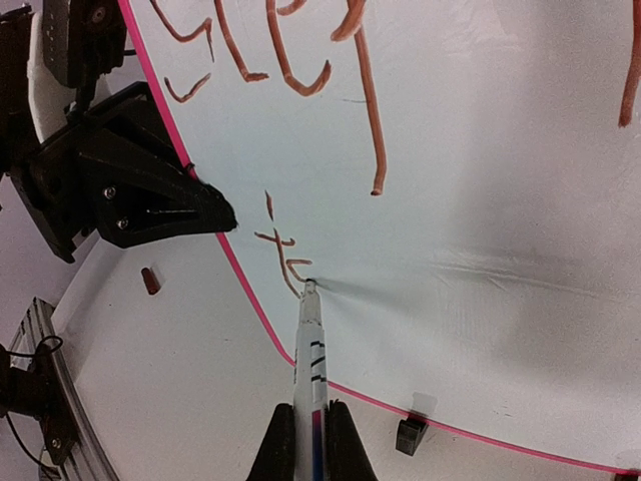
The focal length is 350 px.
Who is nearer to the camera, the spot at pixel [386, 28] or the spot at pixel [329, 195]? Tell me briefly.
The nearer one is the spot at pixel [386, 28].
Who is nearer to the camera, the spot at pixel [605, 204] or the spot at pixel [208, 159]? Tell me briefly.
The nearer one is the spot at pixel [605, 204].
Who is nearer to the camera, the spot at pixel [75, 30] or the spot at pixel [234, 372]? Tell me briefly.
The nearer one is the spot at pixel [75, 30].
Does the spot at pixel [31, 78] fall at a range of less than 210 mm from the camera? True or false?
True.
Give me the direct distance from the spot at pixel [31, 78] to the spot at pixel [75, 30]. Tell me briefly.
Roughly 37 mm in a straight line.
